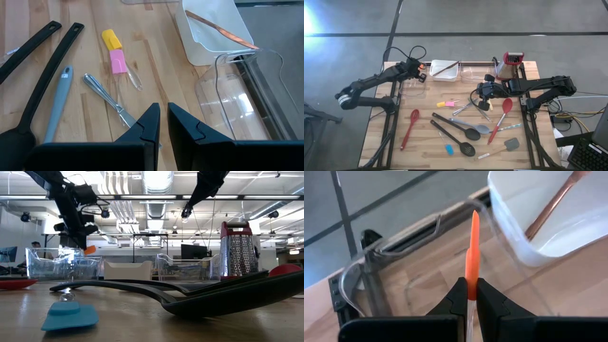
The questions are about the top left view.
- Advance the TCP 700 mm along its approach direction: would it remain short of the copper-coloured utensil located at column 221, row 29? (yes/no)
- no
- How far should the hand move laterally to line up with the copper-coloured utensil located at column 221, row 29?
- right by 0.167 m
